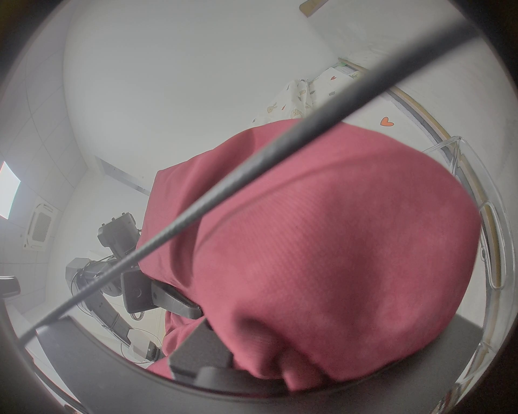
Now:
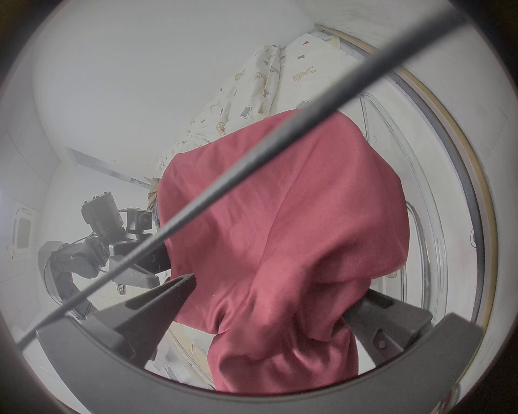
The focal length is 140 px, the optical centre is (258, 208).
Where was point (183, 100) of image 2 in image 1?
[215, 129]
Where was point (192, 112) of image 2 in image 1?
[222, 142]
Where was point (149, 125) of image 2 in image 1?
[180, 150]
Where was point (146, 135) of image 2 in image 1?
[175, 159]
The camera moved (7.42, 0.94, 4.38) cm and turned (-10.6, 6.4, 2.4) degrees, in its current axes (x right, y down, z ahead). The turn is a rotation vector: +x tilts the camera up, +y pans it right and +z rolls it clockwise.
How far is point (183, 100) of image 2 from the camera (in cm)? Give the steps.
Same point in image 1: (215, 129)
Lens distortion: too large to triangulate
Estimated depth ≈ 85.0 cm
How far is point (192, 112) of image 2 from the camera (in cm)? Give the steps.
Same point in image 1: (222, 142)
Lens distortion: too large to triangulate
Estimated depth ≈ 97.7 cm
